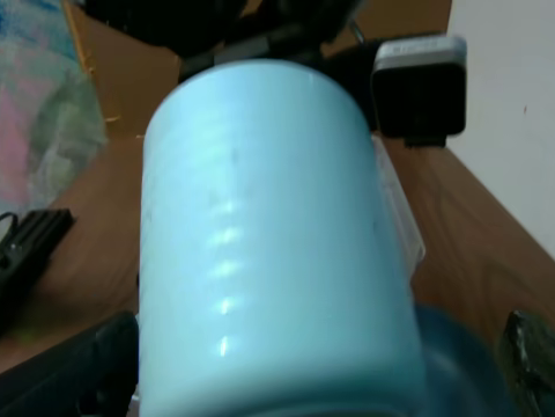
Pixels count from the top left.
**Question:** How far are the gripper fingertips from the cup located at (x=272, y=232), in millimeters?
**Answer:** 33

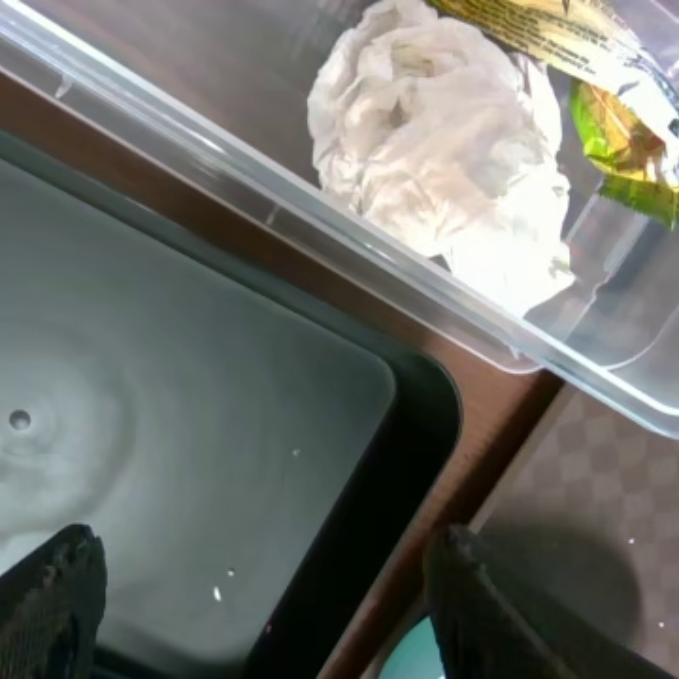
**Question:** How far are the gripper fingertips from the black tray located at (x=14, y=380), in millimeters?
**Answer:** 161

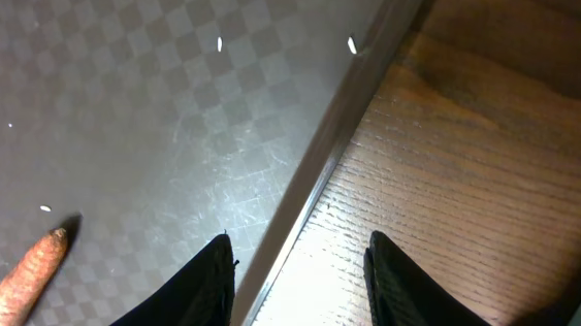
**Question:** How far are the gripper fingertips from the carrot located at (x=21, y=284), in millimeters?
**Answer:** 210

